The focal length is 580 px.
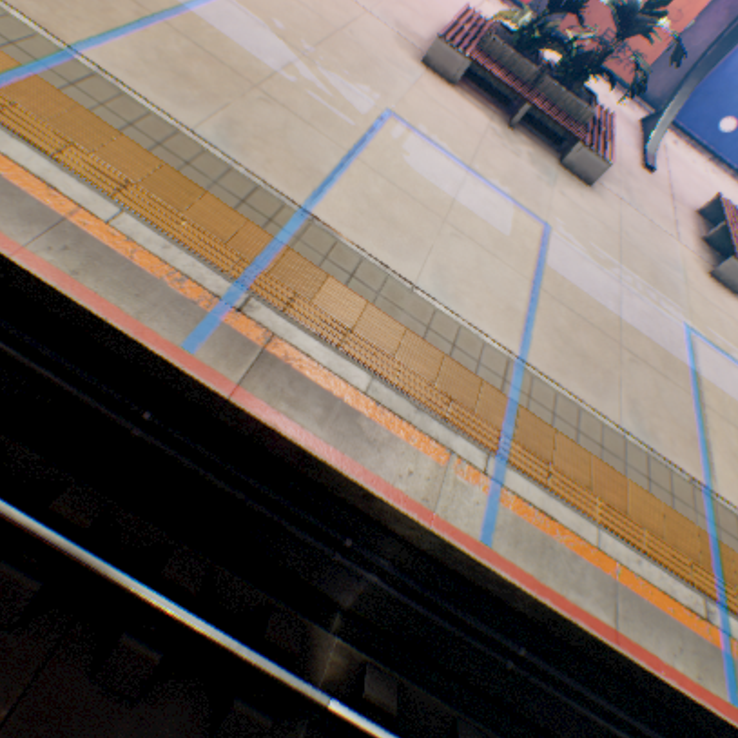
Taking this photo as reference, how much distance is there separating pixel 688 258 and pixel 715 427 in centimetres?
436

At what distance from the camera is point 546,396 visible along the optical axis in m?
6.72

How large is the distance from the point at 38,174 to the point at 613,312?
7426mm

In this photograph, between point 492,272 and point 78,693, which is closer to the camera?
point 78,693

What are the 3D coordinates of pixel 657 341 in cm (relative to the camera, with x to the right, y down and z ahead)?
(431, -45, 861)

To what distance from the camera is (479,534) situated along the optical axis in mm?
5288

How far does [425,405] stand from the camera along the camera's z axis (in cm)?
572

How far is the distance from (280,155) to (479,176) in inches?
138

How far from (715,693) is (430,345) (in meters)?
4.09

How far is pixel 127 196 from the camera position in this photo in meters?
5.25

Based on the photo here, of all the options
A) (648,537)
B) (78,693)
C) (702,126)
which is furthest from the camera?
(702,126)

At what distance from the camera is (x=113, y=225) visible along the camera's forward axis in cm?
504

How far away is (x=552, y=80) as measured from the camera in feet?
33.2

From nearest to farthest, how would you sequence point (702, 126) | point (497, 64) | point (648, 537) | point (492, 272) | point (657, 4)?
point (648, 537)
point (492, 272)
point (657, 4)
point (497, 64)
point (702, 126)

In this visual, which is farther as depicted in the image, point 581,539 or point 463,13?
point 463,13

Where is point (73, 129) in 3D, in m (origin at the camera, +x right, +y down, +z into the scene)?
(-2.83, -2.31, 5.36)

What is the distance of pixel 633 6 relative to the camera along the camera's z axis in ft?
30.6

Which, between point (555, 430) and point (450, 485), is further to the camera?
point (555, 430)

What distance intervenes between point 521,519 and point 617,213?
7318 mm

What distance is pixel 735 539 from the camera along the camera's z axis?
7017mm

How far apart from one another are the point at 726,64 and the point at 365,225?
13300 millimetres

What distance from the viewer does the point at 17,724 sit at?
4.24 metres

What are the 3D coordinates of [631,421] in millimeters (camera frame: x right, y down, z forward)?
(3237, 599, 7214)
